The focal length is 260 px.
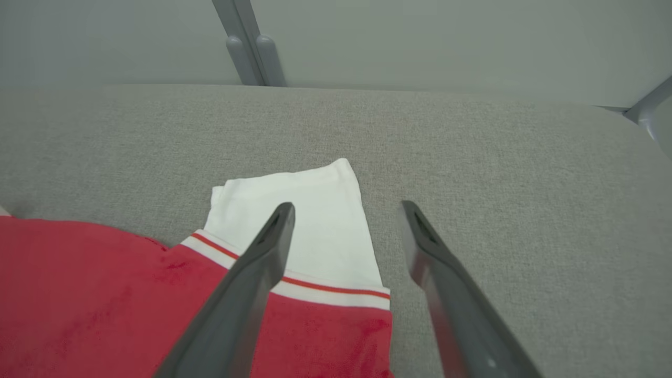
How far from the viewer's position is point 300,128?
0.27 m

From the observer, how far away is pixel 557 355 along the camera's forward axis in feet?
0.58

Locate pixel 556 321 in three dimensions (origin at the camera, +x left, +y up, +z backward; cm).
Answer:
(-16.4, -10.0, -18.6)

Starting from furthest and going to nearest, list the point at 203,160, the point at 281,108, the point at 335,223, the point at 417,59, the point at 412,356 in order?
the point at 417,59, the point at 281,108, the point at 203,160, the point at 335,223, the point at 412,356

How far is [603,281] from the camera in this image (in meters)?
0.20

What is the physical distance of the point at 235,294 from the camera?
0.07 meters

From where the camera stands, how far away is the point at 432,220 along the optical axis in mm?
220

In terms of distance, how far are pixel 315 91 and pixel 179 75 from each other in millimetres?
524

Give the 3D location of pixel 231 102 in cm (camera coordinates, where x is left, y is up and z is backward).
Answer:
(12.1, 10.0, -30.1)

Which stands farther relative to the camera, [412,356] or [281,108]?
[281,108]

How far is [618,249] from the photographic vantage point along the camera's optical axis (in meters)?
0.21

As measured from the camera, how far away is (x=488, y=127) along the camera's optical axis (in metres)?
0.27

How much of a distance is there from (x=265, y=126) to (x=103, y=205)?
16.5 cm

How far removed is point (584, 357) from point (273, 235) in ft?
0.80

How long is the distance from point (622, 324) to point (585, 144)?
17.7cm

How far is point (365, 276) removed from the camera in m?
0.20

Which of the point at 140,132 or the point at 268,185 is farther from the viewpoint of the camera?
the point at 140,132

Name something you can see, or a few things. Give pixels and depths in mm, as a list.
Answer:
- bare pale wall (446, 37): 510 mm
